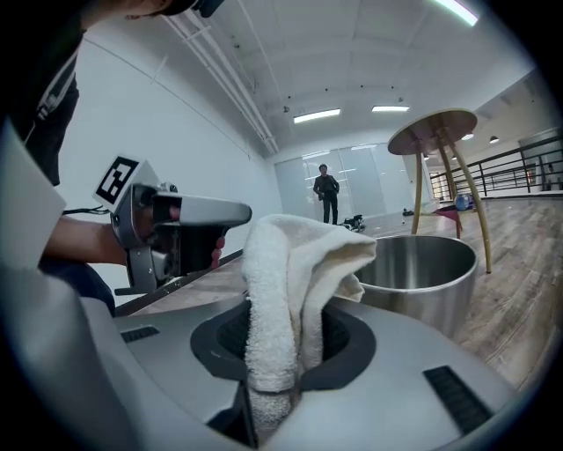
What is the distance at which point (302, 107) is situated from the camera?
3.010 m

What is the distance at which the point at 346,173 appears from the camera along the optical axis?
3.811m

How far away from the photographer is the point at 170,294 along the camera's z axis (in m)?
0.795

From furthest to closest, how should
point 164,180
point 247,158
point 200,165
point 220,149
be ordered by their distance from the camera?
point 247,158 > point 220,149 > point 200,165 > point 164,180

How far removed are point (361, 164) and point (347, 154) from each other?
0.529m

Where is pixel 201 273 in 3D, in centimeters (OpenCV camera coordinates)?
(-85.3, 47.9, 119.3)

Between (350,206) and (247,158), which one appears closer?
(247,158)

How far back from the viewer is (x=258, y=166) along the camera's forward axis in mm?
3507

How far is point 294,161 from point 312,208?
1671 mm

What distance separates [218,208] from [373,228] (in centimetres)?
230.8

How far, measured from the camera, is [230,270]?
49.65 inches

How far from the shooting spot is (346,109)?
10.169 feet

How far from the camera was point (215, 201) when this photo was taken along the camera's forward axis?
12.8 cm

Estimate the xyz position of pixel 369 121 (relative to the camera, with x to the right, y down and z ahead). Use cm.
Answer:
(298.8, -368.1, 338.7)

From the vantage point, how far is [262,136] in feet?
10.171

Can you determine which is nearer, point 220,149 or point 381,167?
point 220,149

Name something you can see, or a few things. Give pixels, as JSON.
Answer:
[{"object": "bin", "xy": [425, 275]}, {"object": "cloth", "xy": [289, 290]}]

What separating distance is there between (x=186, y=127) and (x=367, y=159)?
470.6 centimetres
